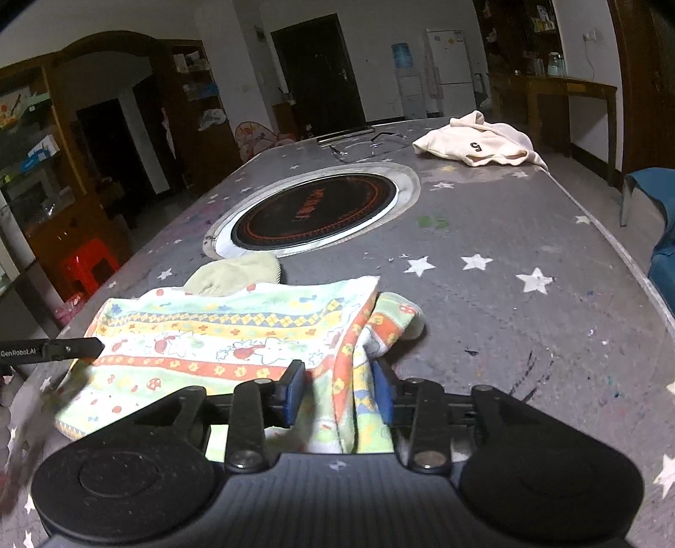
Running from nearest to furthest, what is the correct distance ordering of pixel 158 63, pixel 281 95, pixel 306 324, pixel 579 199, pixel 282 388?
pixel 282 388
pixel 306 324
pixel 579 199
pixel 158 63
pixel 281 95

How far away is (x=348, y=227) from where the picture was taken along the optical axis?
1.112 ft

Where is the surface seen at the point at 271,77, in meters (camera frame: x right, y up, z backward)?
(-0.942, 3.090, -3.677)

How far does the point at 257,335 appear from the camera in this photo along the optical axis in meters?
0.195

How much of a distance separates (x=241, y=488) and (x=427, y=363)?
5.57 inches

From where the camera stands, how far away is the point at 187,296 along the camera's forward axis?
0.810 feet

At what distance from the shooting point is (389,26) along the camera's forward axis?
324.1cm

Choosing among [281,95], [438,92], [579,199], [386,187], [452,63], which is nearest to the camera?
[386,187]

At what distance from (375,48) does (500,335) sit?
4.896 m

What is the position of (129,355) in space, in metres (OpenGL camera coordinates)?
(-0.167, -0.051, -0.210)

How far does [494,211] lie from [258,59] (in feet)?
14.808

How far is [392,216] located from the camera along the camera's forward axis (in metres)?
0.326

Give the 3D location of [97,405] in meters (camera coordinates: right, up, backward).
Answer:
(-0.180, -0.085, -0.173)

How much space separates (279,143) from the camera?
3.090 metres

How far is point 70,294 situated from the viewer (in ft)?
4.938

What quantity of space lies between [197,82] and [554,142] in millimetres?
4133

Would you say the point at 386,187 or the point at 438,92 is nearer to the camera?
the point at 386,187

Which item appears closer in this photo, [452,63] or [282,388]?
[282,388]

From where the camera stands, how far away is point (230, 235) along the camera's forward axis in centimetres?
41.7

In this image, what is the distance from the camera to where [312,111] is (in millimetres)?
4249

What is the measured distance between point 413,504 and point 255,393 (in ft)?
0.188

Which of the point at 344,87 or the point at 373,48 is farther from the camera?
the point at 344,87

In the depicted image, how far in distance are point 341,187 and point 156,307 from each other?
1.045 feet
